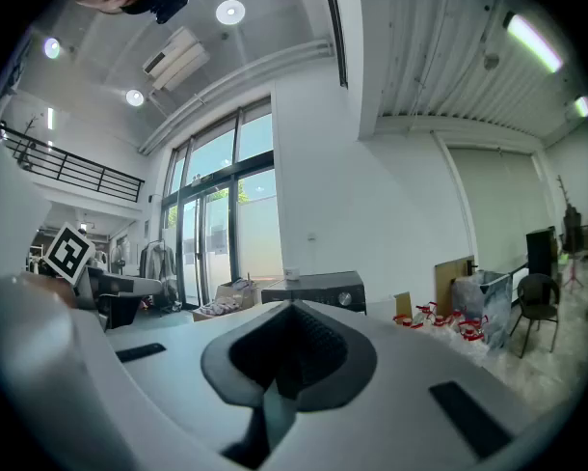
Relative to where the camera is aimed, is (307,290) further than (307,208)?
No

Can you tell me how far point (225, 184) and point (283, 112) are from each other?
1.724m

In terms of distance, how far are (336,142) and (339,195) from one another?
2.525 feet

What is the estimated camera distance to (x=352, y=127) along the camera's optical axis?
1.644m

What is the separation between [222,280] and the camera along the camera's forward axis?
246.8 centimetres

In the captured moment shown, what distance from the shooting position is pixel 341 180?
1631 mm

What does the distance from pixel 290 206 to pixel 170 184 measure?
4303mm

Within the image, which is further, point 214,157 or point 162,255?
point 214,157

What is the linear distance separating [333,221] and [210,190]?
260.9cm

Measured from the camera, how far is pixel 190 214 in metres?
2.912

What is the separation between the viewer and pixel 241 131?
9.099 ft

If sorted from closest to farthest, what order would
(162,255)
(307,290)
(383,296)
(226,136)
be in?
1. (307,290)
2. (383,296)
3. (162,255)
4. (226,136)

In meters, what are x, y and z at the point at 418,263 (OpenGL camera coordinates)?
(1.370, -0.320, -1.297)

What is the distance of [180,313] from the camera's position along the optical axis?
7.930 feet

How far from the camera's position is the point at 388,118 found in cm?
140.8

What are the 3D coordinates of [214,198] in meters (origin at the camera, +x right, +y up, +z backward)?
(-1.634, 0.758, -2.717)

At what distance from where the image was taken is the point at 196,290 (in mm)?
2621

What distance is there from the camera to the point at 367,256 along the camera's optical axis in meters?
1.476

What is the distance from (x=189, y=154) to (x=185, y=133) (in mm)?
839

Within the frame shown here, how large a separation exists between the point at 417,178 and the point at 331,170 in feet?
3.573

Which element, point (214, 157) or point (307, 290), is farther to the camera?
point (214, 157)

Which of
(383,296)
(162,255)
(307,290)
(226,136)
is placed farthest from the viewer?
(226,136)

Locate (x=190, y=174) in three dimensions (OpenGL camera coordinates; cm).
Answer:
(-272.6, 159.8, -317.3)
